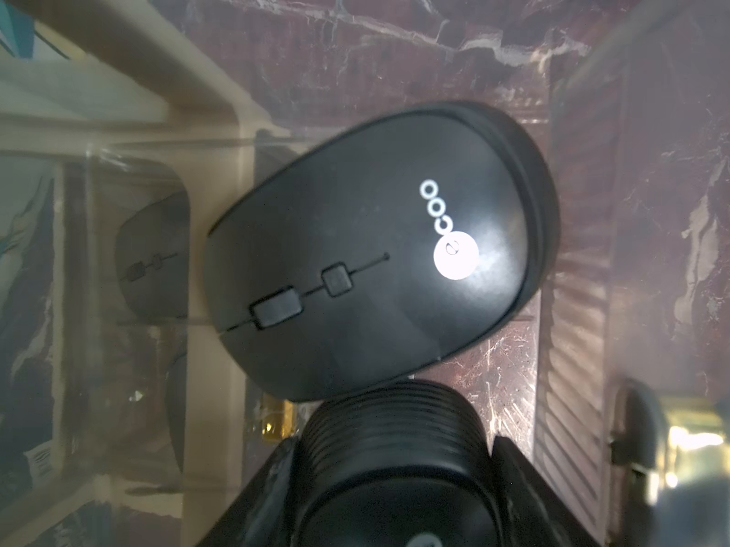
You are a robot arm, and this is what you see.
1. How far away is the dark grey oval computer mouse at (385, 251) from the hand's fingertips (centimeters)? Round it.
6 cm
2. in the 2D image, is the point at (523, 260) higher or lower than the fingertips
higher
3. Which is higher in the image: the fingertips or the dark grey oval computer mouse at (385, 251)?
the dark grey oval computer mouse at (385, 251)
